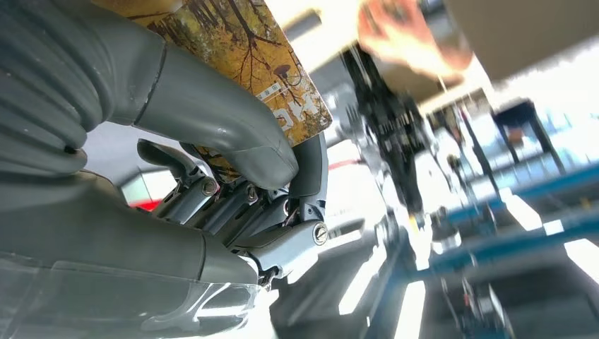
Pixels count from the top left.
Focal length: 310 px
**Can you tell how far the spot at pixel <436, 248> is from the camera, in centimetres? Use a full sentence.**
The camera sees the spot at pixel <436, 248> at a depth of 217.3cm.

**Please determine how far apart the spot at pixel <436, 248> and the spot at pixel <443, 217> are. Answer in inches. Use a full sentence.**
Taking depth into account, the spot at pixel <436, 248> and the spot at pixel <443, 217> are 9.1in apart.

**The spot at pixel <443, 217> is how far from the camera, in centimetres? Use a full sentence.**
In camera coordinates, the spot at pixel <443, 217> has a depth of 221.3cm.

